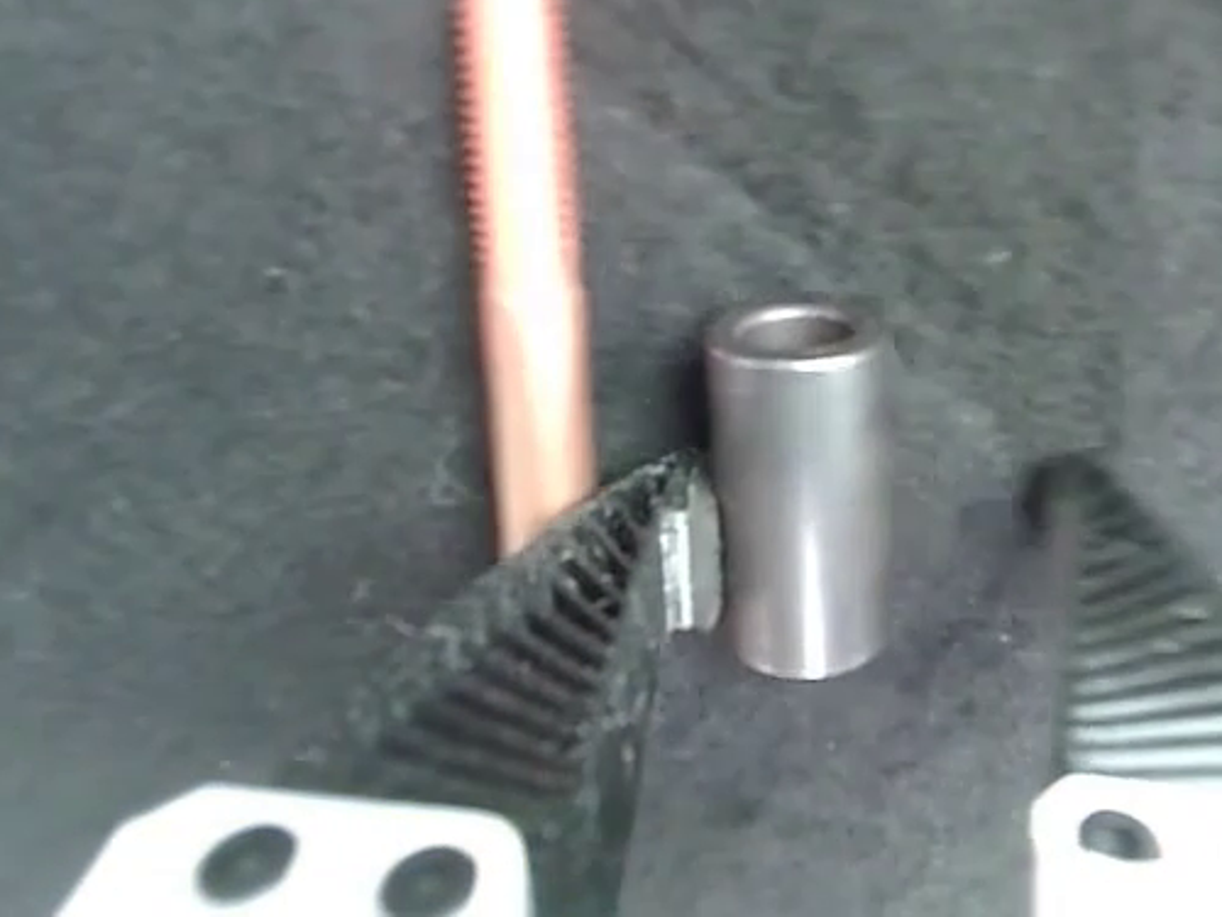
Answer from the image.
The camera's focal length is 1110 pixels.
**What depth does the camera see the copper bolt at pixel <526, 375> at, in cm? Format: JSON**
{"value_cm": 12.1}

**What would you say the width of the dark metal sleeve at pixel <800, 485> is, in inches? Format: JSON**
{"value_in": 0.8}

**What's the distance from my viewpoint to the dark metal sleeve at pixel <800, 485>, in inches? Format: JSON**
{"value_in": 4.4}

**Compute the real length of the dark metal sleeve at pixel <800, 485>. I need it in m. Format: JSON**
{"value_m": 0.041}

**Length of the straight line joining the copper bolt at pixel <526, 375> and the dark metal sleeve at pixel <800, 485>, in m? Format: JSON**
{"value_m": 0.033}

